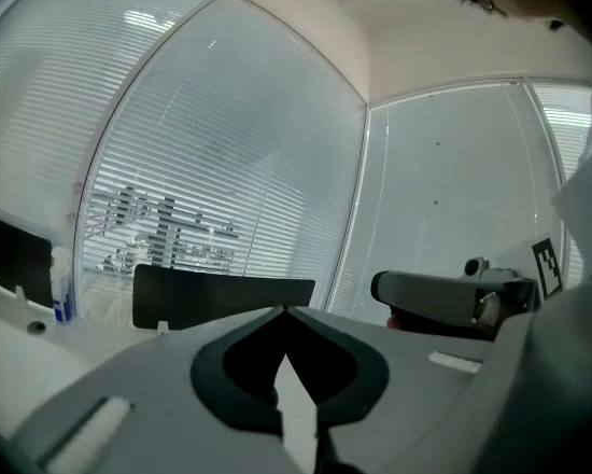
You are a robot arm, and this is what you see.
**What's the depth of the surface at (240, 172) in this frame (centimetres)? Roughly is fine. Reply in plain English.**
In this image, the depth of the surface at (240, 172) is roughly 54 centimetres.

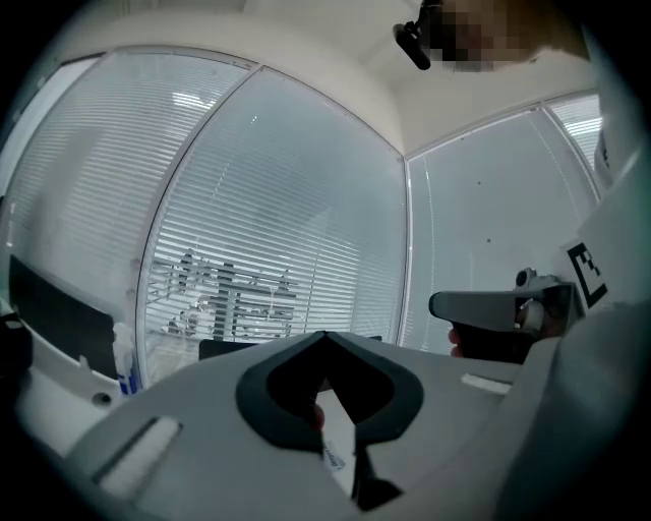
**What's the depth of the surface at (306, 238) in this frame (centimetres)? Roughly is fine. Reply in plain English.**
In this image, the depth of the surface at (306, 238) is roughly 56 centimetres.

